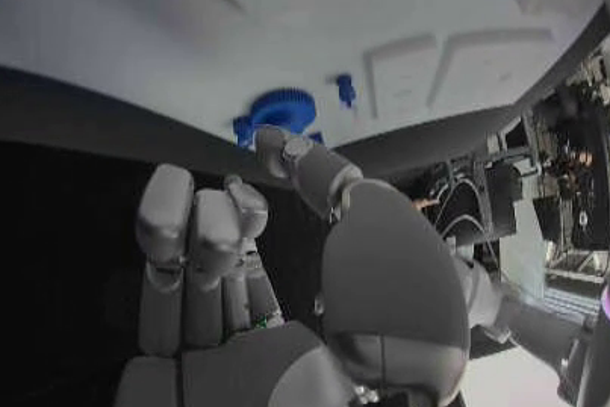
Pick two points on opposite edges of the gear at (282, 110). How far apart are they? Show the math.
Physical size ≈ 5.6 cm
Opposite edges: (250, 110), (315, 110)
Apparent size = 315 - 250 = 65 px
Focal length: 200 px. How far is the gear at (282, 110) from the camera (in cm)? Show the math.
Depth = focal length × physical size / apparent size = 200 × 5.6 / 65 = 17.2 cm
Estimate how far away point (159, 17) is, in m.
0.073
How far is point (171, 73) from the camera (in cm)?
11.2
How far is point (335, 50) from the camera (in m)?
0.119
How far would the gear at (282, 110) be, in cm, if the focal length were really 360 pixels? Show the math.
Depth = focal length × physical size / apparent size = 360 × 5.6 / 65 = 31.0 cm
